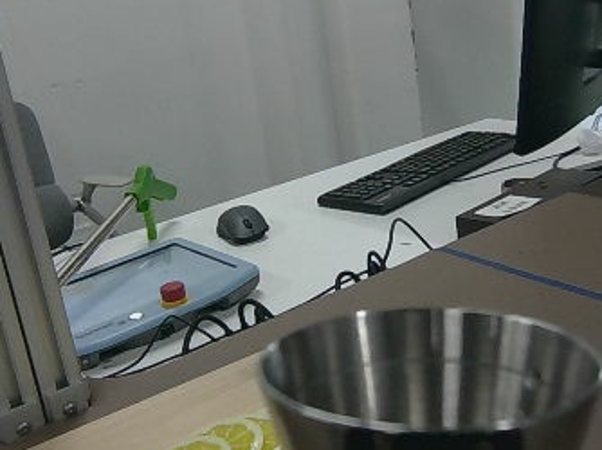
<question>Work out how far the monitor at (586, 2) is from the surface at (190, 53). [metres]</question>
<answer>1.879 m</answer>
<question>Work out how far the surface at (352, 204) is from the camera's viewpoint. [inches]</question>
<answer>52.2 in</answer>
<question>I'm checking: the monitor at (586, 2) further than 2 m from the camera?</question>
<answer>no</answer>
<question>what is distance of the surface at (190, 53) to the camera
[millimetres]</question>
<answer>2751 mm</answer>
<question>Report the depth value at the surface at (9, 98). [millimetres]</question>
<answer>551 mm</answer>
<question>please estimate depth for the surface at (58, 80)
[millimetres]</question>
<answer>2533 mm</answer>
